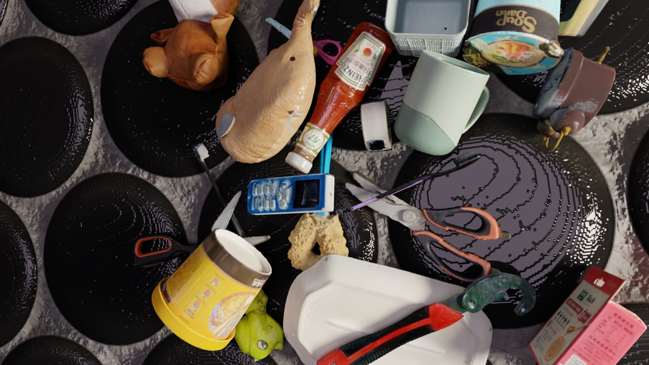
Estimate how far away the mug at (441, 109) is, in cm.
56.6
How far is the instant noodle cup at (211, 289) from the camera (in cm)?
60.0
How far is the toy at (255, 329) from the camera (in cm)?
65.5
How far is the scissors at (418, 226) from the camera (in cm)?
60.4
